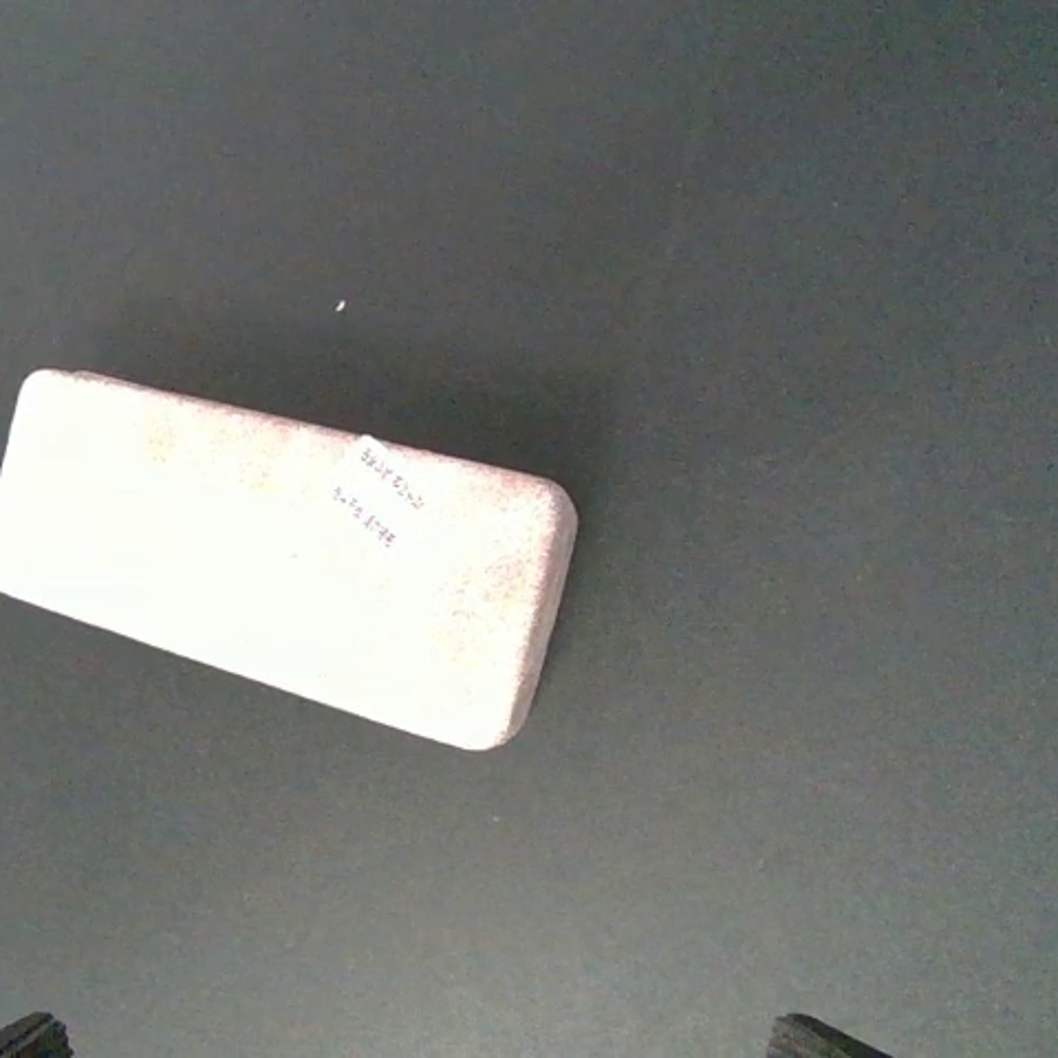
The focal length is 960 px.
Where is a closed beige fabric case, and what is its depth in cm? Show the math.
Location: (283, 556)
Edges: (246, 678), (308, 423)
Span in the image = sqrt((308 - 246)^2 + (678 - 423)^2) = 262 px
Real span ≈ 6.6 cm
Distance from the camera = focal length * real span / span in the image = 960 * 6.6 / 262 = 24.2 cm
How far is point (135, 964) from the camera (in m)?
0.288
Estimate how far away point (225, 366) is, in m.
0.286
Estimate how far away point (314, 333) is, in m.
0.276
